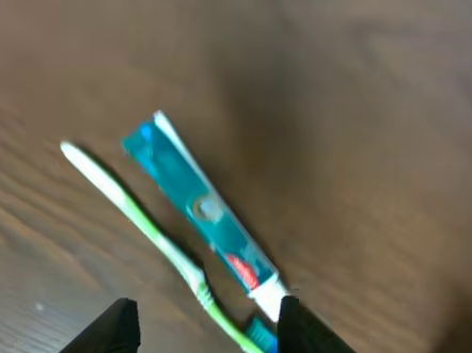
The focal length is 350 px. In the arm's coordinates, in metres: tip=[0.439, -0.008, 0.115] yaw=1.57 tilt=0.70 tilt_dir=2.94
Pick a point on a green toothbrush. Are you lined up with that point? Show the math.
Green toothbrush: at (192, 273)
Spot straight below the gripper: (165, 291)
Error right in the picture ≈ 0.015 m
Error up in the picture ≈ 0.011 m
Picture right, in the arm's axes = (cos(yaw), sin(yaw)) = (cos(1.57), sin(1.57)) = (0.001, 1.000)
Picture up, in the arm's axes = (-sin(yaw), cos(yaw)) = (-1.000, 0.001)
Move = error right × picture right + error up × picture up = 0.015 × (0.001, 1.000) + 0.011 × (-1.000, 0.001) = (-0.011, 0.015) m
Goal = tip + move = (0.439, -0.008) + (-0.011, 0.015) = (0.428, 0.007) m
Distance to move = √((-0.011)² + 0.015²) = 0.019 m
Lined up (within 0.02 m)? 0.019 < 0.02, so yes
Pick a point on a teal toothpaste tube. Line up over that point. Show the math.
Teal toothpaste tube: at (155, 145)
Spot straight below the gripper: (165, 291)
Error right in the picture ≈ -0.010 m
Error up in the picture ≈ 0.089 m
Picture right, in the arm's axes = (cos(yaw), sin(yaw)) = (cos(1.57), sin(1.57)) = (0.001, 1.000)
Picture up, in the arm's axes = (-sin(yaw), cos(yaw)) = (-1.000, 0.001)
Move = error right × picture right + error up × picture up = -0.010 × (0.001, 1.000) + 0.089 × (-1.000, 0.001) = (-0.089, -0.010) m
Goal = tip + move = (0.439, -0.008) + (-0.089, -0.010) = (0.350, -0.018) m
Distance to move = √((-0.089)² + (-0.010)²) = 0.090 m
Lined up before the move (within 0.02 m)? 0.090 ≥ 0.02, so no
